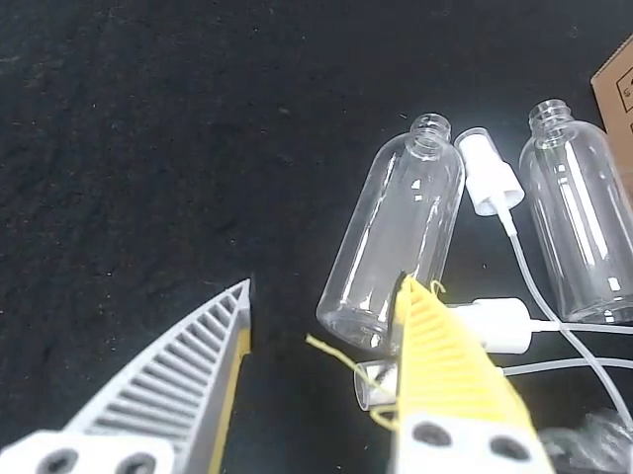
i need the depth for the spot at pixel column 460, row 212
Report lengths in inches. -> The spot at pixel column 460, row 212 sits about 9.2 inches away.
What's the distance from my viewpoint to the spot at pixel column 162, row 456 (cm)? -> Estimated at 7.0 centimetres.
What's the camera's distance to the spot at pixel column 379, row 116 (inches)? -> It's roughly 10.0 inches from the lens.
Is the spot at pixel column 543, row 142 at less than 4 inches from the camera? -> No.
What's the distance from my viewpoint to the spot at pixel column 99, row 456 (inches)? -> Roughly 2.7 inches from the viewpoint.
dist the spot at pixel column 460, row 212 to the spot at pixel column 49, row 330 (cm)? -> Roughly 19.6 centimetres.
